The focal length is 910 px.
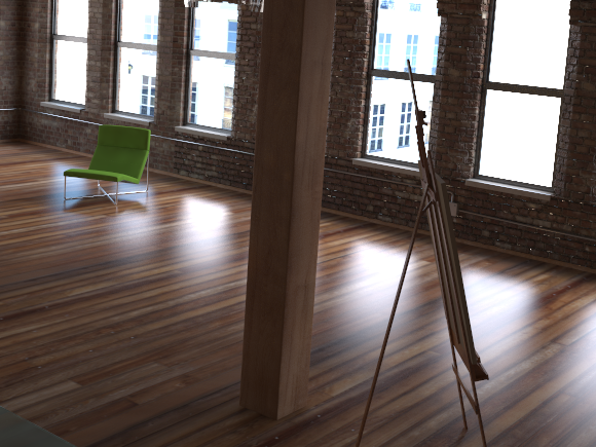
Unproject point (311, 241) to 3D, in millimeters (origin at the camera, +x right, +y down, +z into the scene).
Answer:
(80, 104, 5303)

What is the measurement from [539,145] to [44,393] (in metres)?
5.80

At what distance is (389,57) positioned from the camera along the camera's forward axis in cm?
1030

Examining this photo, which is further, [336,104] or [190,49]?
[190,49]

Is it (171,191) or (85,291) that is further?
(171,191)

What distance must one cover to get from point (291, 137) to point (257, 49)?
21.3 feet

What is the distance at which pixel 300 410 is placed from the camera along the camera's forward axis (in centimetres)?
553

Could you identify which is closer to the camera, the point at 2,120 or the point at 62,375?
the point at 62,375

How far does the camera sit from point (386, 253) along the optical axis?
9218 millimetres

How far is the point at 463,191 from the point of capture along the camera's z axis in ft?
32.0

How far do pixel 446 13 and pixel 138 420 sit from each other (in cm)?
600

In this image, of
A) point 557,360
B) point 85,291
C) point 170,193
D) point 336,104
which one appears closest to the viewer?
point 557,360

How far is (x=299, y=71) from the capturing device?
16.1 feet

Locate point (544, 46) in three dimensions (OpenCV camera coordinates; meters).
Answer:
(2.51, -1.80, 9.16)

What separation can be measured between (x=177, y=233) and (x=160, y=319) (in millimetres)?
2595

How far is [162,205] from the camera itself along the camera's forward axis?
35.0 ft

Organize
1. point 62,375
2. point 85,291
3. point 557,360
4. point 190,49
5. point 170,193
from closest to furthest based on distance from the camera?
1. point 62,375
2. point 557,360
3. point 85,291
4. point 170,193
5. point 190,49

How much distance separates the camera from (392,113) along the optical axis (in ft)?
34.0

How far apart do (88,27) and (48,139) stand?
1972mm

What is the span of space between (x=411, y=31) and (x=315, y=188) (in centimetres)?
535

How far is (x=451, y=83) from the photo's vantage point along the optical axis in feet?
31.7

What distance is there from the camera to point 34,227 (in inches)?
365

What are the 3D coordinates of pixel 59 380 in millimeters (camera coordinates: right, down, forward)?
(-1471, 962, 5713)
